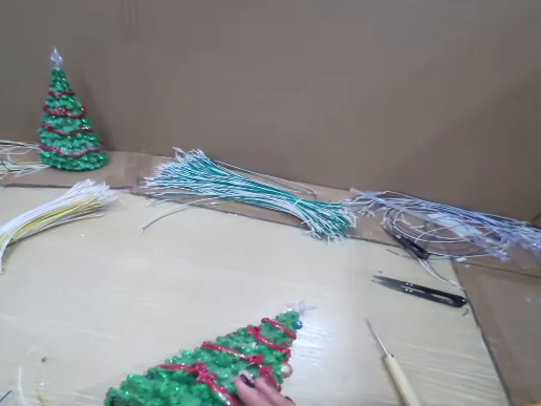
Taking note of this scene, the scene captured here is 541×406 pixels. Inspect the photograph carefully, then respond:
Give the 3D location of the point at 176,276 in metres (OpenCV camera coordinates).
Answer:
(-0.105, 0.108, 0.344)

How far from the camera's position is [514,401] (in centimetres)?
26.5

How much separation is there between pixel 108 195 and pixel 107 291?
184 mm

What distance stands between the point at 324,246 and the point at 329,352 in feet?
0.644

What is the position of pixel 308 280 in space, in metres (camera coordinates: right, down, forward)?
(0.044, 0.123, 0.378)

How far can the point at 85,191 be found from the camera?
42.4 cm

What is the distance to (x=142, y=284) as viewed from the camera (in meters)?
0.323

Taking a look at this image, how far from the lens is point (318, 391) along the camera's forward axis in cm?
24.3

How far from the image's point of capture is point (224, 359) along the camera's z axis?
0.185 meters

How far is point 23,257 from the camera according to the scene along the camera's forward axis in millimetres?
326

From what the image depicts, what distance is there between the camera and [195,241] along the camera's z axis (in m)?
0.409

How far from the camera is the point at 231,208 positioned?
1.610 feet

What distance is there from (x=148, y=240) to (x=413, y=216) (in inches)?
16.58

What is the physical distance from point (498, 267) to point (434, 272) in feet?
0.337

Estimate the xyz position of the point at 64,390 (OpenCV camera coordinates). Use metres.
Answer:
(-0.156, 0.186, 0.200)

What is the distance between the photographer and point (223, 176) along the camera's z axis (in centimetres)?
55.8
